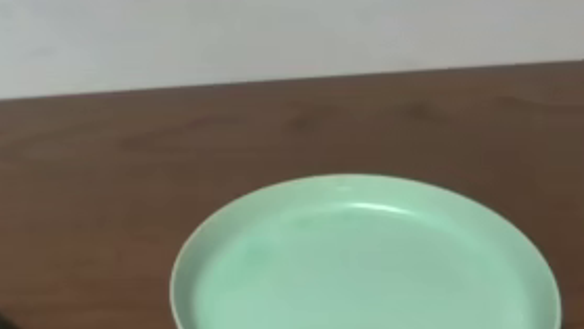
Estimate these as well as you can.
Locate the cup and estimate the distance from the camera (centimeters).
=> not in the image
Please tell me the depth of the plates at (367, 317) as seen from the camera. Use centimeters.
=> 34.2
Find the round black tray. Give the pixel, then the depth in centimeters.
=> not in view
